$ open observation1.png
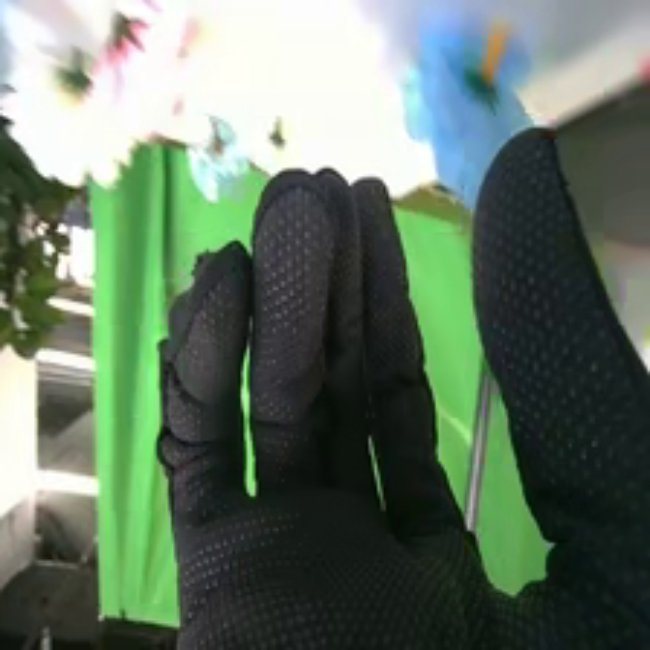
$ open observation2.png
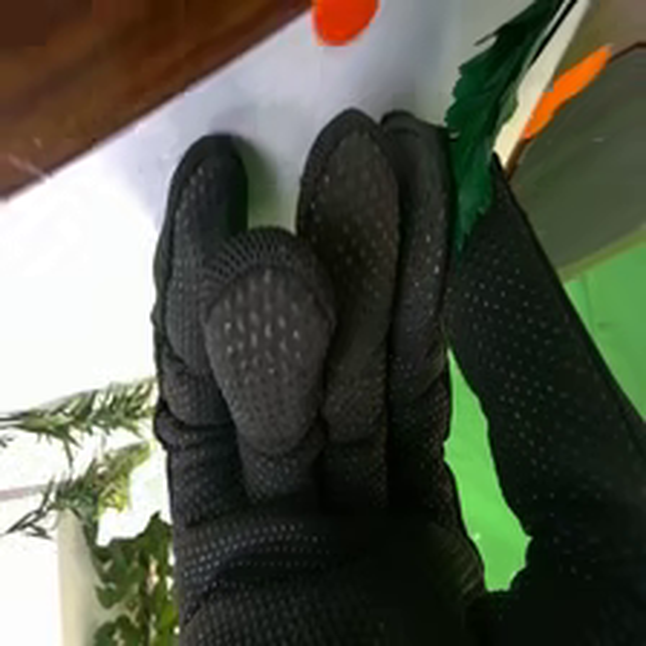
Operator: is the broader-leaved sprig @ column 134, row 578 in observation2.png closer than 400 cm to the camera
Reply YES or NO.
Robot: YES
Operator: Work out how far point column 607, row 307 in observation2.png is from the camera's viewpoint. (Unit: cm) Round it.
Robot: 122
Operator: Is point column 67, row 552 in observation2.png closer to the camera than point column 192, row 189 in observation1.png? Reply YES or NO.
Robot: NO
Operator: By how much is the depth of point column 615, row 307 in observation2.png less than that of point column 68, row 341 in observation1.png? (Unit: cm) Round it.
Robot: 242
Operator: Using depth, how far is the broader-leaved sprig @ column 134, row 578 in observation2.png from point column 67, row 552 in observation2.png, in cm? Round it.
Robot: 46
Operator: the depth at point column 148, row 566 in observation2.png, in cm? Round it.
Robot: 265
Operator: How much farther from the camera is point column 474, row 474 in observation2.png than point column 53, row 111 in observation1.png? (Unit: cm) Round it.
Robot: 103
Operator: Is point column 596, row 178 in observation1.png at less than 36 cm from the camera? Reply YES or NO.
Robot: YES
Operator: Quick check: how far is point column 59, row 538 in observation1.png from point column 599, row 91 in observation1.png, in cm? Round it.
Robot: 409
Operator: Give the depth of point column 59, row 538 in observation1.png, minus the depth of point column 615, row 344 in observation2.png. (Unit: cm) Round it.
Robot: 184
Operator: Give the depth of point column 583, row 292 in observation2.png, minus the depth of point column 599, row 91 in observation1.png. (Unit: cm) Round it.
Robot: 112
